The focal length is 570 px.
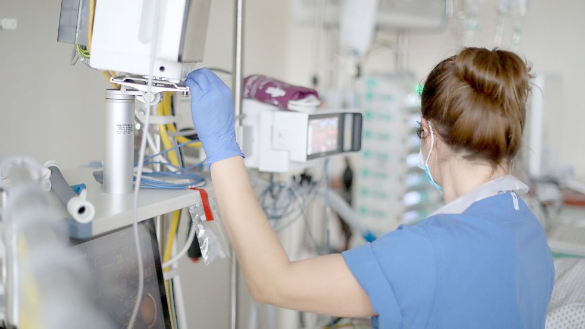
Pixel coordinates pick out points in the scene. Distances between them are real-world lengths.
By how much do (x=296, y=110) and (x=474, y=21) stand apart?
1909mm

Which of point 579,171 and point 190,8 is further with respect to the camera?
point 579,171

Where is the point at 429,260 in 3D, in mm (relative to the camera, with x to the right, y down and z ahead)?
(243, 171, 1017)

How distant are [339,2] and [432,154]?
5.36 ft

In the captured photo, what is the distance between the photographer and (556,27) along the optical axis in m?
3.38

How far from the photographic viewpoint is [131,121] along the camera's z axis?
1094mm

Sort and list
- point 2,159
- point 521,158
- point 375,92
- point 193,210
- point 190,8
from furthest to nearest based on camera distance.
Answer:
point 375,92 → point 521,158 → point 2,159 → point 193,210 → point 190,8

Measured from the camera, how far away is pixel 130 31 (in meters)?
0.99

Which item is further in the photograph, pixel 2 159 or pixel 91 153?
pixel 91 153

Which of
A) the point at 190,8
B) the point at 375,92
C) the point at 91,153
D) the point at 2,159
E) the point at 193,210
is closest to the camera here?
the point at 190,8

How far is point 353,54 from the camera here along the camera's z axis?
8.45 ft

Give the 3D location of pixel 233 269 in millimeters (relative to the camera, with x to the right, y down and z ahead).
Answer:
(-168, 298, 1629)

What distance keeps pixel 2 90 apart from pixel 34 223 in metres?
0.86

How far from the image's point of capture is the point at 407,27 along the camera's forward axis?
9.43ft

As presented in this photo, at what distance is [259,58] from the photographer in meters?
3.06

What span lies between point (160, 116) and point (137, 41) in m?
0.37

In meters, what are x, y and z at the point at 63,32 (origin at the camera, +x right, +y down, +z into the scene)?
(-0.43, -0.25, 1.07)

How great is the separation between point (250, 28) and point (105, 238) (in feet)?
6.58

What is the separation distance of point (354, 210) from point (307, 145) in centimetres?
147

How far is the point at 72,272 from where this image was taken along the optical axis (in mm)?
810

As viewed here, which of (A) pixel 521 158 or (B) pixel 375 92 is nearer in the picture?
(A) pixel 521 158

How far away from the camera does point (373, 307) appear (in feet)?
3.38

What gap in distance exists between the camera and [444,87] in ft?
3.77
